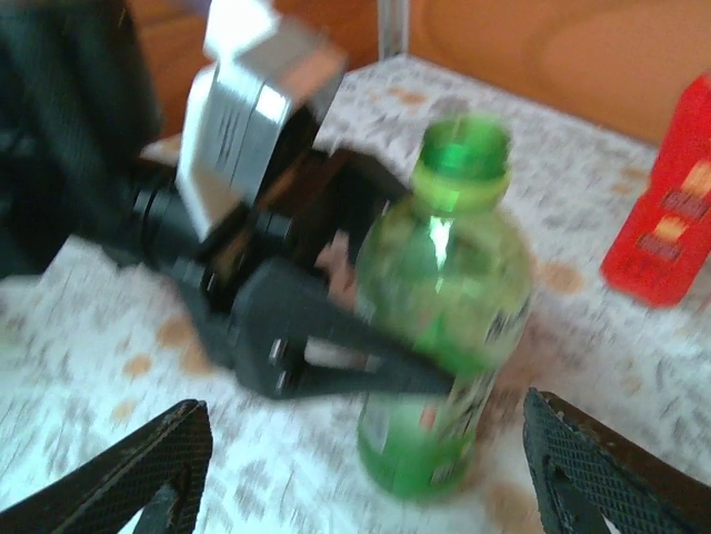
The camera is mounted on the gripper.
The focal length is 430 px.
Q: Is it correct to say that the green bottle at pixel <442, 266> sits nearer to the camera than the red bottle at pixel <658, 255>?
A: Yes.
Q: Which side of the green bottle at pixel <442, 266>, left or right in the camera view, faces away from the red bottle at pixel <658, 255>?
A: Left.
Q: Which half of the photo should I crop off to keep the red bottle at pixel <658, 255>, right or left?
A: Left.
